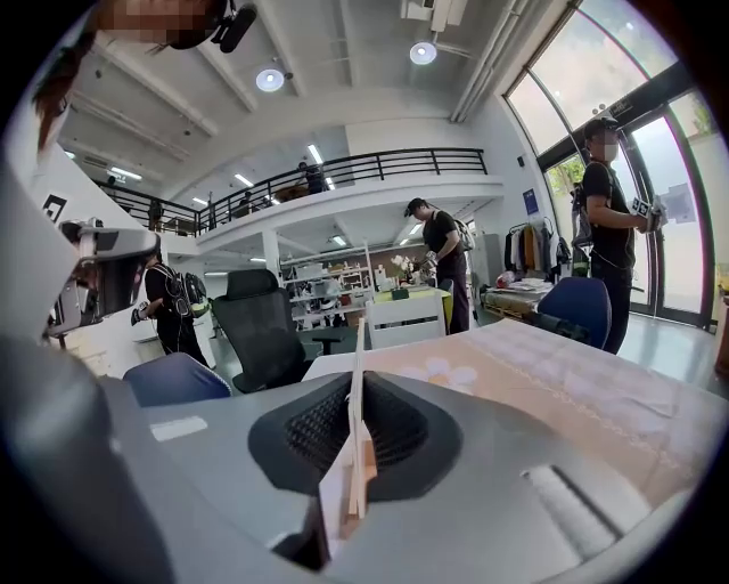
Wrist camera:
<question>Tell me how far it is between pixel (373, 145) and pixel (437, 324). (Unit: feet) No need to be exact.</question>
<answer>Approximately 14 ft</answer>
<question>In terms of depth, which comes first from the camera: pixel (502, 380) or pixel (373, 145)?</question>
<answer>Pixel (502, 380)</answer>
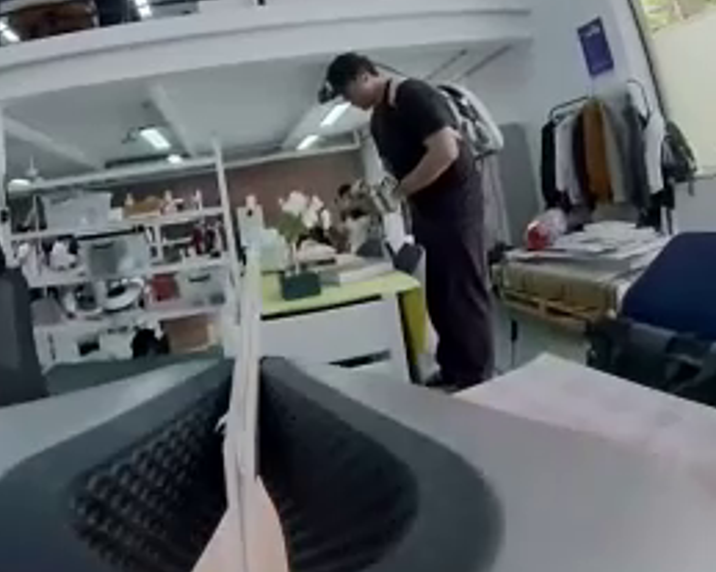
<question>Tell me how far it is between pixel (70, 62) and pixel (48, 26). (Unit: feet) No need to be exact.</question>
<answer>Approximately 3 ft</answer>
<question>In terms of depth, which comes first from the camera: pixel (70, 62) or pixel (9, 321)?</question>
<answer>Pixel (9, 321)</answer>
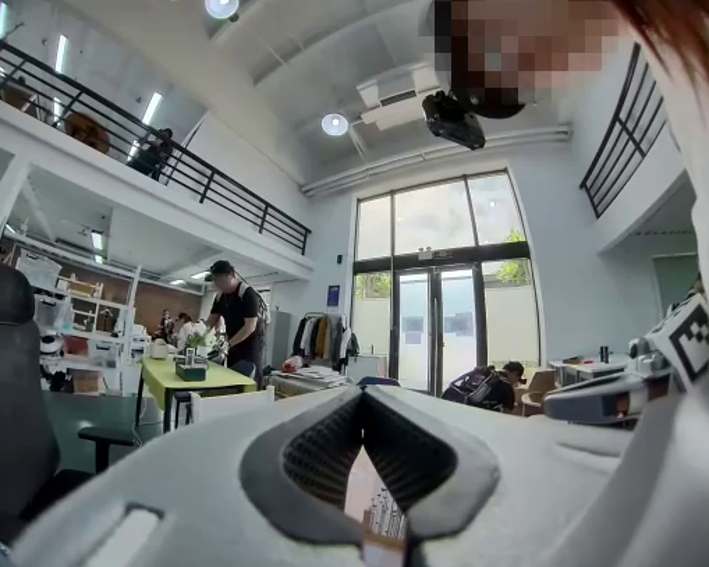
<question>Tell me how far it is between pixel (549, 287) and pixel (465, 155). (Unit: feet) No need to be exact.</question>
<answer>Approximately 10 ft</answer>
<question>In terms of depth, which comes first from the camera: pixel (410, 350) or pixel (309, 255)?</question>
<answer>Pixel (410, 350)</answer>
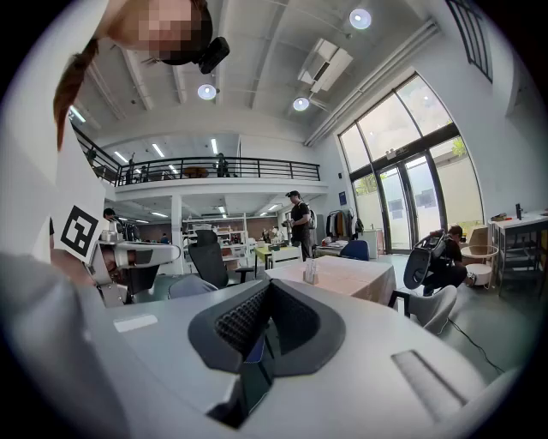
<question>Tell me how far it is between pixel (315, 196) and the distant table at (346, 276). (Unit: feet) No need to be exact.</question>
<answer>Approximately 17 ft</answer>
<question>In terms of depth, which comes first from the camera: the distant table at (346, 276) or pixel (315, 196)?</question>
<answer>The distant table at (346, 276)</answer>
